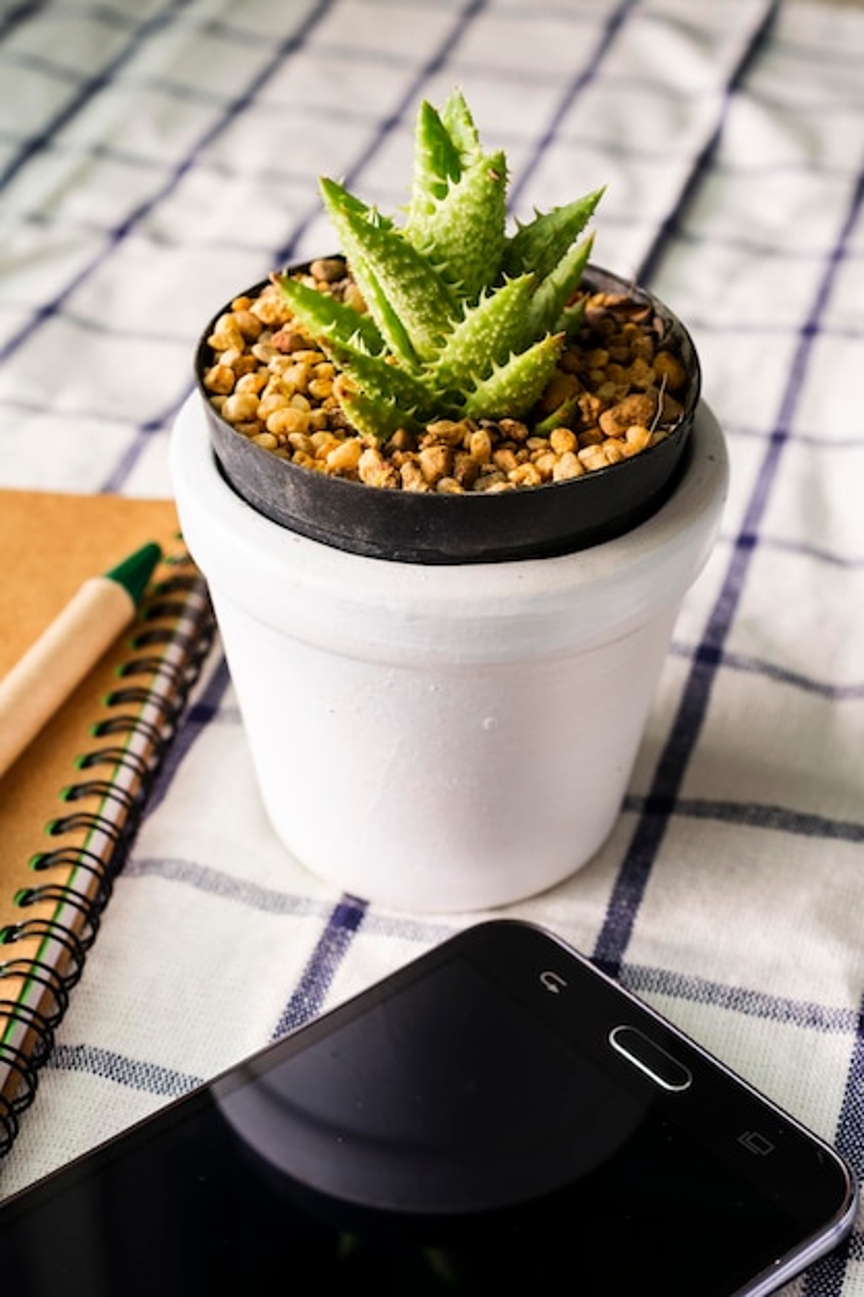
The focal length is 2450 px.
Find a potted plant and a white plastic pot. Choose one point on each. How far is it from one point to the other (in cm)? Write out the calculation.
Potted plant: at (446, 529), depth ≈ 36.6 cm
White plastic pot: at (442, 688), depth ≈ 38.0 cm
Offset in the image plane ≈ 2.4 cm
Depth offset = 38.0 - 36.6 = 1.4 cm
Total distance = √(offset in the image plane² + depth offset²) = √(2.4² + 1.4²) = 2.8 cm
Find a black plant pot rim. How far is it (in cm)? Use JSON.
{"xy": [461, 512], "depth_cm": 36.4}
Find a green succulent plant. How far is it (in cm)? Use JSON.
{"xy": [446, 291], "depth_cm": 37.9}
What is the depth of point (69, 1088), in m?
0.391
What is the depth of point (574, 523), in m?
0.370
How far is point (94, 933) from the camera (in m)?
0.416
